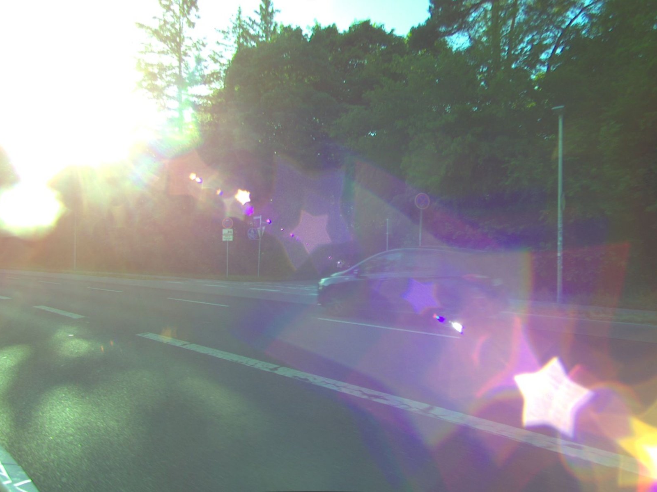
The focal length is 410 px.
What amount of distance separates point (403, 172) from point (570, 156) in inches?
289

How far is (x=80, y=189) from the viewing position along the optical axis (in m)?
38.3

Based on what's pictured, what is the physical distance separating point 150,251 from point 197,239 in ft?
21.9

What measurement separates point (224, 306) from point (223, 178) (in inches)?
557

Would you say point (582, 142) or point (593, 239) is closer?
point (582, 142)

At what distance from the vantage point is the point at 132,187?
1152 inches

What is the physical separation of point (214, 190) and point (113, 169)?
33.6ft

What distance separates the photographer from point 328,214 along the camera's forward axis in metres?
32.5

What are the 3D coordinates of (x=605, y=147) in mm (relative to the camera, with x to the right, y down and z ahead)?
(8772, -3024, 13310)

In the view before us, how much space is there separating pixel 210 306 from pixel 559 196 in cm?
1129

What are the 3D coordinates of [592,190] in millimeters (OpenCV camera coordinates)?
(8790, -1801, 13992)

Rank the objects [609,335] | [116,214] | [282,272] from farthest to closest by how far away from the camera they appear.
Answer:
[116,214] > [282,272] > [609,335]

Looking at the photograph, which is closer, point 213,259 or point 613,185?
point 613,185

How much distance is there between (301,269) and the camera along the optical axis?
26.3m

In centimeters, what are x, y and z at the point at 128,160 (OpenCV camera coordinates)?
(-1636, -681, 3286)

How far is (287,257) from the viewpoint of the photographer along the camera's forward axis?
24.9 metres

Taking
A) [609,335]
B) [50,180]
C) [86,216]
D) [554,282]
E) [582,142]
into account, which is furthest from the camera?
[50,180]

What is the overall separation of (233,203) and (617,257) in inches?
726

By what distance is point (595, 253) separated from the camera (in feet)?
42.5

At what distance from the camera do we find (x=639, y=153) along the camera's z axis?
1382cm

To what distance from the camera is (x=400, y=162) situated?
2107 cm

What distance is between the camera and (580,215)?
12.6 meters
